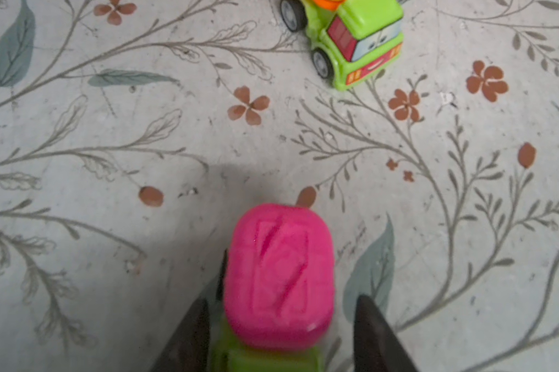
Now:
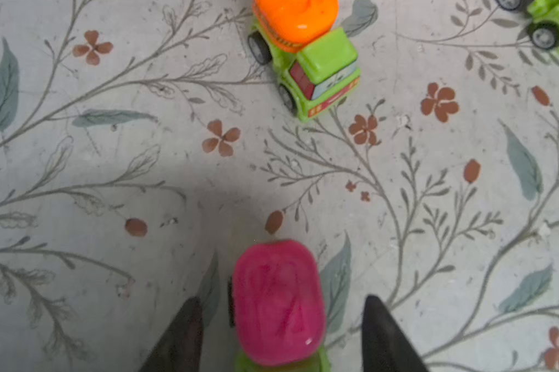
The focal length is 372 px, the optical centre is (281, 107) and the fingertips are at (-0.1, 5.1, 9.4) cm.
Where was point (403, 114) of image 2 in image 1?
[447, 91]
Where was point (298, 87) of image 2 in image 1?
[336, 48]
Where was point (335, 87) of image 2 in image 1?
[376, 51]
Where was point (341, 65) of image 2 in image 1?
[385, 21]
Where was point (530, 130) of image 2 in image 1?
out of view
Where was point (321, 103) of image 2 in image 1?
[361, 67]
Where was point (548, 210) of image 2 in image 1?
out of view
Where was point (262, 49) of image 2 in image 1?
[295, 11]
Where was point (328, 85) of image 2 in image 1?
[370, 46]
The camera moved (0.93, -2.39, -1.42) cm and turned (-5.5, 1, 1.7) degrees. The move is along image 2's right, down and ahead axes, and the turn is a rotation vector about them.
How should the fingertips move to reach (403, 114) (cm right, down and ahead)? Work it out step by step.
In image 1: (447, 91)
Lens distortion: small
With the camera's turn undone = (447, 91) rotated by (5.5, -1, -1.7) degrees = (440, 50)
Parallax in y = 50 - 114 = -64 px
Pixels from centre = 50 - 107 = -57 px
Depth = (focal length × move down - pixels from centre × move ahead) / parallax = (372 × (-2.39) - (-57) × (-1.42)) / (-64) = (-889.08 - 80.94) / (-64) = -970.02 / (-64) = 15.2 cm
Right of the camera = (x - centre x) × depth / focal length = (403 - 281) × 15.2 / 372 = 5.0 cm
Down from the camera = (y - centre y) × depth / focal length = (114 - 107) × 15.2 / 372 = 0.3 cm
Offset = (right, down, depth) - fingertips = (5.0, 0.3, 15.2) - (-0.1, 5.1, 9.4) = (5.1, -4.8, 5.8) cm
Would closing now pinch that exact spot? no
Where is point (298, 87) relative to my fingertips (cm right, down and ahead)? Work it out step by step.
In image 1: (336, 48)
Lens distortion: small
With the camera's turn undone = (336, 48) rotated by (5.5, -1, -1.7) degrees = (328, 9)
Parallax in y = 9 - 87 = -78 px
Pixels from centre = 9 - 107 = -98 px
Depth = (focal length × move down - pixels from centre × move ahead) / parallax = (372 × (-2.39) - (-98) × (-1.42)) / (-78) = (-889.08 - 139.16) / (-78) = -1028.24 / (-78) = 13.2 cm
Right of the camera = (x - centre x) × depth / focal length = (298 - 281) × 13.2 / 372 = 0.6 cm
Down from the camera = (y - centre y) × depth / focal length = (87 - 107) × 13.2 / 372 = -0.7 cm
Offset = (right, down, depth) - fingertips = (0.6, -0.7, 13.2) - (-0.1, 5.1, 9.4) = (0.7, -5.8, 3.8) cm
Would closing now pinch that exact spot? no
